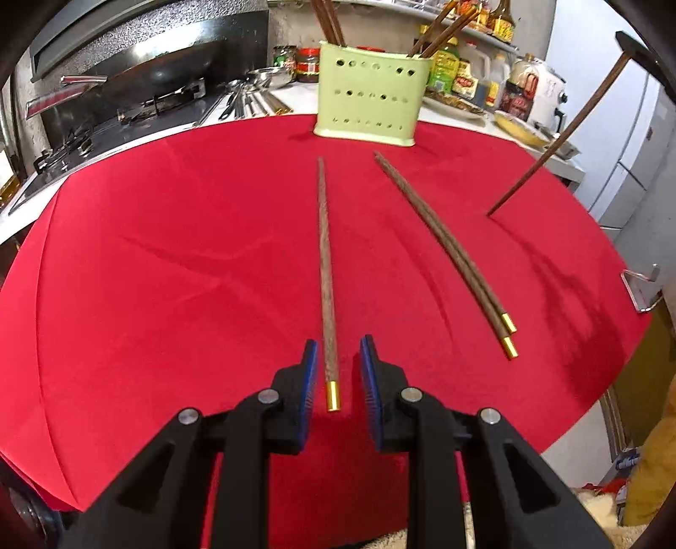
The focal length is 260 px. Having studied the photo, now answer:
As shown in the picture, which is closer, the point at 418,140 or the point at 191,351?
the point at 191,351

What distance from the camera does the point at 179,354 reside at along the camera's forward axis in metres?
0.131

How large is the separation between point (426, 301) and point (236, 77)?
0.837 meters

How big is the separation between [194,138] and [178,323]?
1.031 feet

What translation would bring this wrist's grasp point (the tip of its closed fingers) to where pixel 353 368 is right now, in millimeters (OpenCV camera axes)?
(9, 11, 8)

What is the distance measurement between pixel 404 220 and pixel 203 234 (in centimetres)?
16.9

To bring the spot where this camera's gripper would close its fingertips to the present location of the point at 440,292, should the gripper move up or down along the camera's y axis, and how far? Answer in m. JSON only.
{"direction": "up", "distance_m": 0.029}

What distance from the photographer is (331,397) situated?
0.124m

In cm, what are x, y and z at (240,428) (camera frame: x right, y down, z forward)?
(-2.7, 4.1, 6.2)

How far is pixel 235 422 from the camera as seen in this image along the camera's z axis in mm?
64

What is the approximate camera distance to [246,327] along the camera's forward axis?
14.7cm

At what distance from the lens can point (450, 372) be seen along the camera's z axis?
0.455ft

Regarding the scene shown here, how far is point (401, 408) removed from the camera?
73mm

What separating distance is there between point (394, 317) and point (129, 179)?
360mm

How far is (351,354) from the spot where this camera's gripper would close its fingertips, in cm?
1.6

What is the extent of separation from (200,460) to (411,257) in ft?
0.590

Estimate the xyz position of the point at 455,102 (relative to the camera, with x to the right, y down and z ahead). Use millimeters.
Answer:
(303, -466, 496)

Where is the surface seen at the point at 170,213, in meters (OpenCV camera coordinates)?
(-0.158, -0.068, 0.203)

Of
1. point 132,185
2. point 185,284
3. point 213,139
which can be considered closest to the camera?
point 185,284

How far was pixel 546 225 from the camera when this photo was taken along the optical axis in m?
0.249

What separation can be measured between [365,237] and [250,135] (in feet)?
0.812

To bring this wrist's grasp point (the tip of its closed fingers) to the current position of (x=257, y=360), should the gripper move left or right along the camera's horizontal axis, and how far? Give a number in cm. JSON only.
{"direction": "left", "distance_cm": 4.4}

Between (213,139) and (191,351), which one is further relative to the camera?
(213,139)

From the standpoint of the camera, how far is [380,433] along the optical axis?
0.067 metres

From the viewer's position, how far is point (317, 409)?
12.3 centimetres

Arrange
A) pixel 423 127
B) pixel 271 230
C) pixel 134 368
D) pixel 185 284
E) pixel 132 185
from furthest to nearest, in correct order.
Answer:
pixel 423 127, pixel 132 185, pixel 271 230, pixel 185 284, pixel 134 368

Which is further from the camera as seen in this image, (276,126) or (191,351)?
(276,126)
